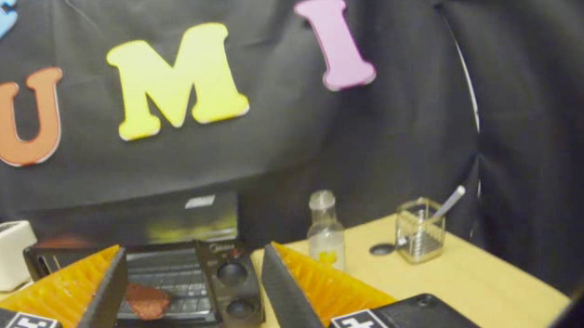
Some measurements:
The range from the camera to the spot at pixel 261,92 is thirty inches.
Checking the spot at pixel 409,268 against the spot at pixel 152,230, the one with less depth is the spot at pixel 152,230.
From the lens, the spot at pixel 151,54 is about twenty-seven inches away.
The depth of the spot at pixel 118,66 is twenty-seven inches.
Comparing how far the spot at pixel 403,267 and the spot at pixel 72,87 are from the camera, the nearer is the spot at pixel 403,267.
